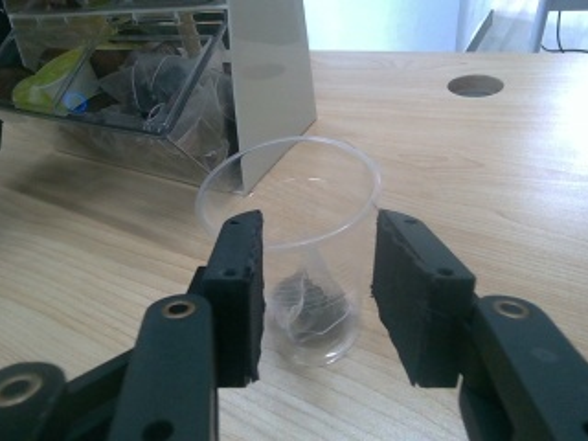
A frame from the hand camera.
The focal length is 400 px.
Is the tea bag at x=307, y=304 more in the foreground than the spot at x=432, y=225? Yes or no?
Yes

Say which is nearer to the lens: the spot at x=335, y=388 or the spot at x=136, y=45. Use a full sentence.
Measured from the camera, the closer of the spot at x=335, y=388 and the spot at x=136, y=45 is the spot at x=335, y=388.

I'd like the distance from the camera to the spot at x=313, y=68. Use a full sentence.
From where the picture was taken, the spot at x=313, y=68 is about 48.3 cm away.

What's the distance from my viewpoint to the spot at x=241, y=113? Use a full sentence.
The spot at x=241, y=113 lies at roughly 28.1 cm from the camera.

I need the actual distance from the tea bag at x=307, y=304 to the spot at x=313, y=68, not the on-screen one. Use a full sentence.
Taking depth into account, the tea bag at x=307, y=304 and the spot at x=313, y=68 are 38.7 cm apart.

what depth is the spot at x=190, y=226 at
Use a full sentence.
The estimated depth of the spot at x=190, y=226 from the camera is 29.2 cm.

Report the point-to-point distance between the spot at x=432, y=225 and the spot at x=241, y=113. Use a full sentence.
The real-world distance between the spot at x=432, y=225 and the spot at x=241, y=113 is approximately 15.0 cm.

